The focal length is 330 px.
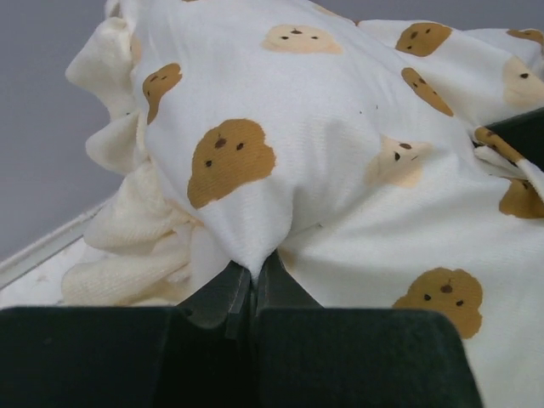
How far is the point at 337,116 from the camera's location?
0.418 ft

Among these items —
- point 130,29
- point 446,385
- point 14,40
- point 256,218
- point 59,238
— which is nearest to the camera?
point 446,385

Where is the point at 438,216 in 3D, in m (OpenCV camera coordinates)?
(0.073, 0.004, 0.149)

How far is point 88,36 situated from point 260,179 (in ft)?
1.280

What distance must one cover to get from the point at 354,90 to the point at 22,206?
1.674 feet

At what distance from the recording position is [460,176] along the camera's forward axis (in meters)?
0.151

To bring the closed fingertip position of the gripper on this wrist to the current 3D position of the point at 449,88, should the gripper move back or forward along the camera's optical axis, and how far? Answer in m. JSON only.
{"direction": "forward", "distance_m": 0.052}

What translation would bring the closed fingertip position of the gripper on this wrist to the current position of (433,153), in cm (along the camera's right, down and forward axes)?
(7.9, -4.4, 0.1)

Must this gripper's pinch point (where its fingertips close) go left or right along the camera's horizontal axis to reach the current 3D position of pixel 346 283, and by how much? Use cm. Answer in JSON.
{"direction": "right", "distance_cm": 3.8}

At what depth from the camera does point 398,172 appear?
0.144m

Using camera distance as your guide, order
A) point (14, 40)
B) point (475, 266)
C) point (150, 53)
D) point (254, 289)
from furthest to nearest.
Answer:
point (14, 40)
point (150, 53)
point (475, 266)
point (254, 289)

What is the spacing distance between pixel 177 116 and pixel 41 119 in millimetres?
363

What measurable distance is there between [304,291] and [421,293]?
0.261ft

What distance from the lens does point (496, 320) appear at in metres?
0.144

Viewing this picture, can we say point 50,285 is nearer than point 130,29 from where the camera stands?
No

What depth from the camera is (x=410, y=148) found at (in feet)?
0.463

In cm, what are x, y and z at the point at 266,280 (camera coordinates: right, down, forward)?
(-0.2, 2.1, 9.8)

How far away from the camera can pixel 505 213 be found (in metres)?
0.156

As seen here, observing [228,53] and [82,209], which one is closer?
[228,53]

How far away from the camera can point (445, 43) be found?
0.702ft

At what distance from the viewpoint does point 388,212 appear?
14.6 cm

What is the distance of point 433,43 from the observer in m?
0.218

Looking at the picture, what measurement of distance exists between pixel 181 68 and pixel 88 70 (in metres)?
0.092

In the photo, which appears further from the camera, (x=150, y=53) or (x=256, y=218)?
(x=150, y=53)

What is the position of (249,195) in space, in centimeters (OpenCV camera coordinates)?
(-0.9, -0.4, 11.8)

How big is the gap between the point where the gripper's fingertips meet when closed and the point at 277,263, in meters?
0.036

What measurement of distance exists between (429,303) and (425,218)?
0.121 ft
